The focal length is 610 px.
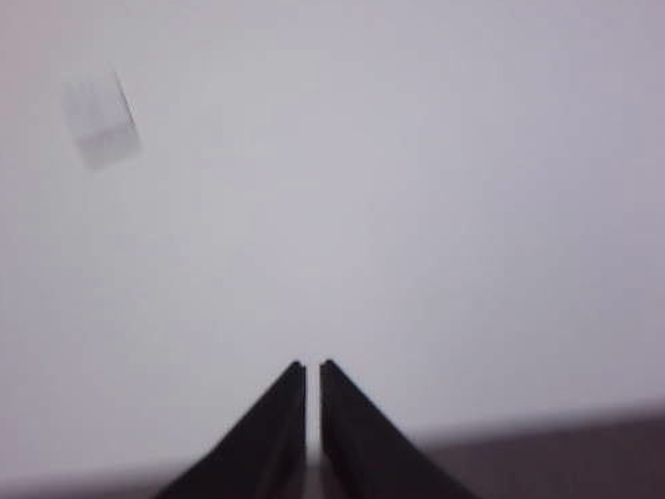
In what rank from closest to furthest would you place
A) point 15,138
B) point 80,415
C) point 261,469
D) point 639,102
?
point 261,469 → point 639,102 → point 15,138 → point 80,415

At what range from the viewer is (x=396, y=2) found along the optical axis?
644 mm

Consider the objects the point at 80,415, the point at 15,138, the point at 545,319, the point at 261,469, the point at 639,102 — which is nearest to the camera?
the point at 261,469

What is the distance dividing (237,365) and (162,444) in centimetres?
16.2

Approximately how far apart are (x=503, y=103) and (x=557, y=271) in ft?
0.609

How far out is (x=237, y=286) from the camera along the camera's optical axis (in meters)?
0.752

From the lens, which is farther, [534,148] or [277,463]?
[534,148]

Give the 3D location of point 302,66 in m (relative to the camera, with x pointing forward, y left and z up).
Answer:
(0.675, 0.034, 0.203)

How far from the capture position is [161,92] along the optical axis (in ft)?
2.321

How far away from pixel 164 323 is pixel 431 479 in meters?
0.743

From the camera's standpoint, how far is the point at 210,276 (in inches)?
29.76

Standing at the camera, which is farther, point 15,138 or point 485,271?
point 15,138

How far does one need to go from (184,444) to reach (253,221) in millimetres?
320

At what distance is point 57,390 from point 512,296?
0.611 meters

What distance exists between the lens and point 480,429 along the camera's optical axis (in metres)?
0.705

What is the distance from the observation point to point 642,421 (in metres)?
0.660

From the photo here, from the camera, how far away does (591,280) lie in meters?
0.652

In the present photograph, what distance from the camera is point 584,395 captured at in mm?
670

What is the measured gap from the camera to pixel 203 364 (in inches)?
30.92

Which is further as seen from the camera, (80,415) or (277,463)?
(80,415)

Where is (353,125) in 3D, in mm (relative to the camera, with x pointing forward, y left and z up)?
(676, -23, 138)

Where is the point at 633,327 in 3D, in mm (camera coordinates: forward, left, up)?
(647, -309, -80)

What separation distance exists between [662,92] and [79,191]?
640 mm
